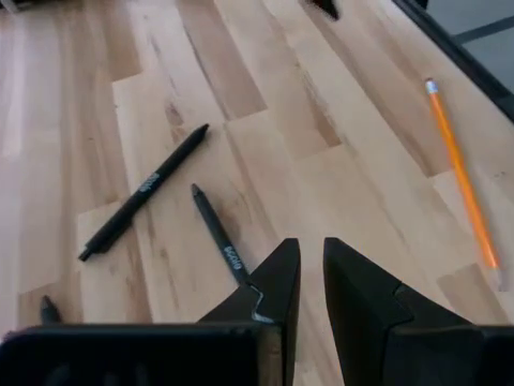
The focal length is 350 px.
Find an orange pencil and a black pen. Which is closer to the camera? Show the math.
Orange pencil: at (492, 262), depth ~ 22.8 cm
Black pen: at (108, 234), depth ~ 25.4 cm
Comparison: 22.8 < 25.4
Answer: orange pencil
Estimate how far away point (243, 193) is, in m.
0.271
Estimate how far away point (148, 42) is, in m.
0.376
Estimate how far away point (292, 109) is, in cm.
31.1
